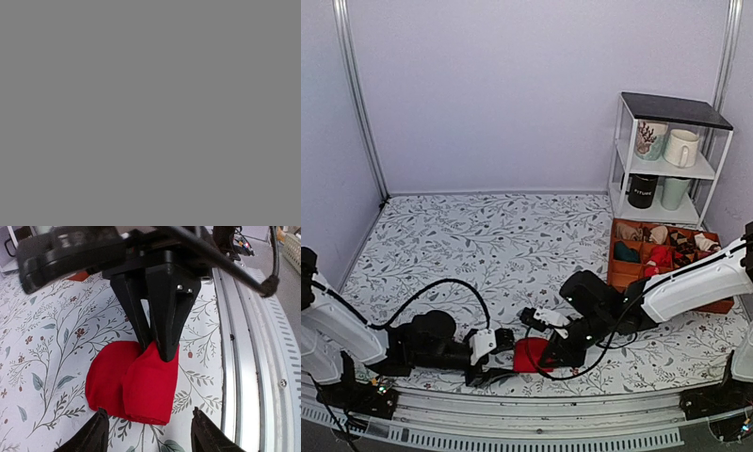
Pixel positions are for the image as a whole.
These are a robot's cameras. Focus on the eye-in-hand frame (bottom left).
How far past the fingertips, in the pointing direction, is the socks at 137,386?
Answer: About 0.028 m.
